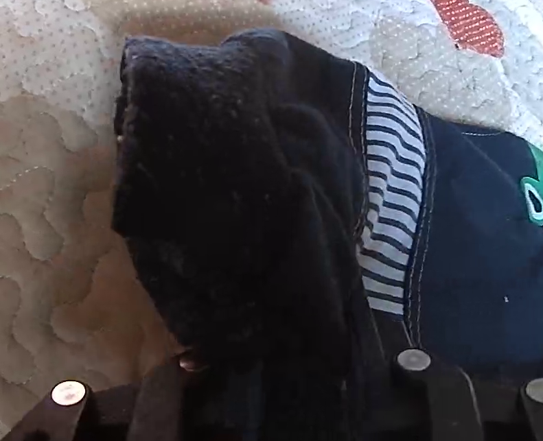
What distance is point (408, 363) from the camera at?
approximately 3.1 in
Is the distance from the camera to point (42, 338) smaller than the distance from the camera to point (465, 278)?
yes
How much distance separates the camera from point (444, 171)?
approximately 6.8 in
